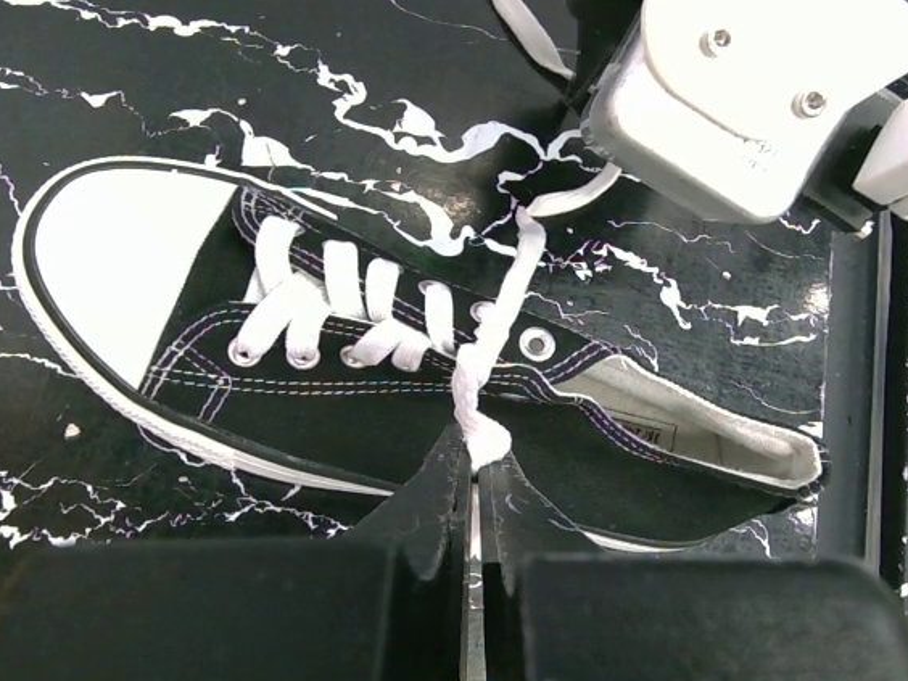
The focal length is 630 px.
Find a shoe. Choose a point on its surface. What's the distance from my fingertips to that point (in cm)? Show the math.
Where the fingertips would meet: pixel (480, 446), depth ≈ 14.9 cm
Shoe: pixel (234, 319), depth ≈ 18.3 cm
Forward = object depth - fingertip depth = 18.3 - 14.9 = 3.4 cm
Right of the fingertips ≈ -7.2 cm
Down from the fingertips ≈ -3.2 cm
Total distance = √(forward² + right² + down²) = √(3.4² + (-7.2)² + (-3.2)²) = 8.6 cm
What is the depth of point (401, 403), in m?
0.199
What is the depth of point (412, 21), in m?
0.266
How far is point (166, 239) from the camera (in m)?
0.184
